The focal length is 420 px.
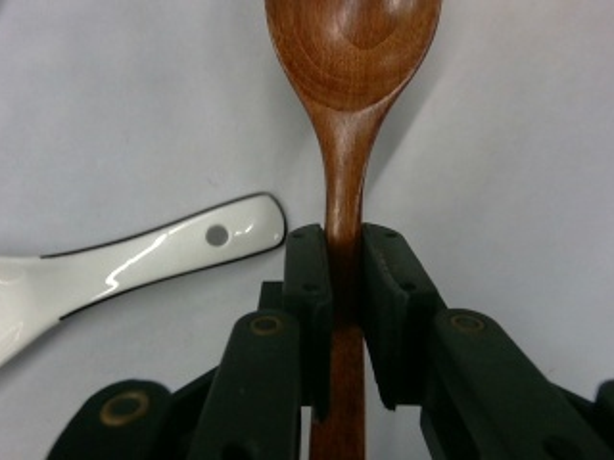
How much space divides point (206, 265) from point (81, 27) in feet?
0.264

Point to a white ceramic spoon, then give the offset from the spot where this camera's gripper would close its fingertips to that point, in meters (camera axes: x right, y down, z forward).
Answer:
(45, 296), offset (-0.086, 0.012, 0.006)

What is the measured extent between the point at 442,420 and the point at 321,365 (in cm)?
2.1

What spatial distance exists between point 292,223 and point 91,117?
0.223 ft

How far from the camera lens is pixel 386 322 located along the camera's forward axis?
0.075 metres

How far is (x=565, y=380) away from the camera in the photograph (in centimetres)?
13.0

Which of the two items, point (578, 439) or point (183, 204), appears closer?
point (578, 439)

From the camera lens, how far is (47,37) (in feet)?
0.402

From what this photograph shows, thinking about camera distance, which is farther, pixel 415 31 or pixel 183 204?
pixel 183 204

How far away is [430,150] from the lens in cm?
12.7

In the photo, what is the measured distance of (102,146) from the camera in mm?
124

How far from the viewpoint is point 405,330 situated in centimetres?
7.2

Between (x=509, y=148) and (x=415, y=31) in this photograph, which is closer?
(x=415, y=31)

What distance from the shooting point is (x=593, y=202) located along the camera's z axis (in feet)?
0.421

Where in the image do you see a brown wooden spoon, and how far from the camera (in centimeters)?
[352, 58], 8.3 centimeters

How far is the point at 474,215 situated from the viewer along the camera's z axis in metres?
0.127

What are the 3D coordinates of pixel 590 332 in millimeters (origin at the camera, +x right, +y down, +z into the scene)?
(89, 32, 129)

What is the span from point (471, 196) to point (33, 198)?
13.2cm

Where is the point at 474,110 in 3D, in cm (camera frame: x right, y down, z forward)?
(5.1, -3.7, 12.7)
